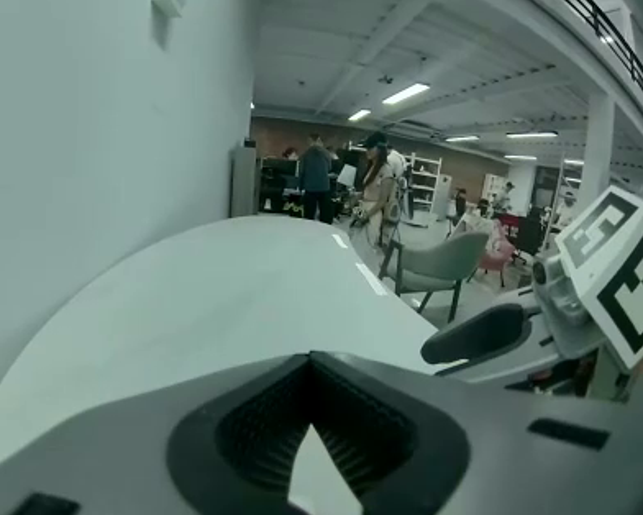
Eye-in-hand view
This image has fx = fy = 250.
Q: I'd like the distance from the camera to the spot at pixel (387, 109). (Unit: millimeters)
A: 4219mm
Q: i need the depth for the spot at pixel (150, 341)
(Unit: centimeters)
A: 25.0cm
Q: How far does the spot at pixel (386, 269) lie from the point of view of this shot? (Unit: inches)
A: 55.7in
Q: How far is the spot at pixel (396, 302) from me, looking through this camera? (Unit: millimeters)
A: 438mm
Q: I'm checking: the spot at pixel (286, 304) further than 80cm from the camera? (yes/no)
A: no
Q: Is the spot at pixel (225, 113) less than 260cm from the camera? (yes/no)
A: yes
